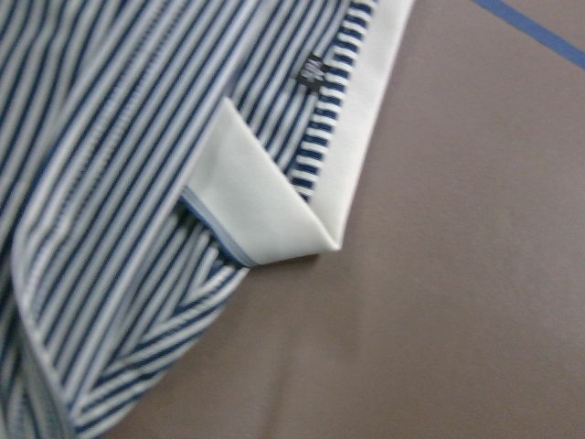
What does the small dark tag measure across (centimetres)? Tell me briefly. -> 1.1 cm or so.
